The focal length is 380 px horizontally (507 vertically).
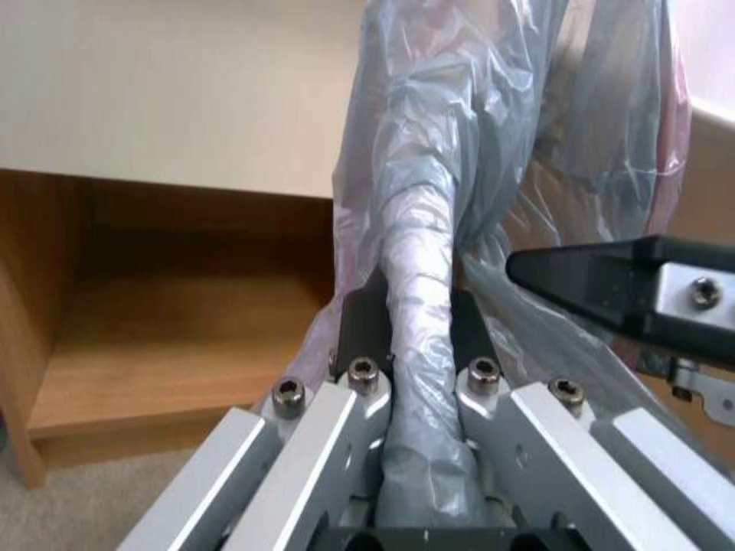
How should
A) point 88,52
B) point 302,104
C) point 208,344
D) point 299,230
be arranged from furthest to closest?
point 299,230, point 208,344, point 302,104, point 88,52

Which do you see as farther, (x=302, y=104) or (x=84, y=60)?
(x=302, y=104)

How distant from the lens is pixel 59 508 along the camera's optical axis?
374mm

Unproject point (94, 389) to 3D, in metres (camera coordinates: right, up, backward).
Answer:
(-0.293, -0.093, -0.396)

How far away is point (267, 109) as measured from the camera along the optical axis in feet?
0.969

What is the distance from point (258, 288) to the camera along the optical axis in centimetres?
57.6

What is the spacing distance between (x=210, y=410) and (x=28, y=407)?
0.163 meters

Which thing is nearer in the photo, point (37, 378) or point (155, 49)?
point (155, 49)

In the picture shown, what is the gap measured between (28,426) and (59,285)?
127 mm

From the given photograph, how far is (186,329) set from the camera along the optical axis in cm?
48.5

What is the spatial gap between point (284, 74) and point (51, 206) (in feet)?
1.022

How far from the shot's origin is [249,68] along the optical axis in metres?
0.277

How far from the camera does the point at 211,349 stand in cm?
47.4

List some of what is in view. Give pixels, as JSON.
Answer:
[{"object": "bag", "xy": [418, 229]}]

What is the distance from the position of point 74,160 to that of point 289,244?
42.0 centimetres

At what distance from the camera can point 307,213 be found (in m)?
0.697

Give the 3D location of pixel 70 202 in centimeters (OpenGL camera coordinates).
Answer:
(-37.2, 6.7, -46.2)

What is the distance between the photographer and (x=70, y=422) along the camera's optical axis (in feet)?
1.205
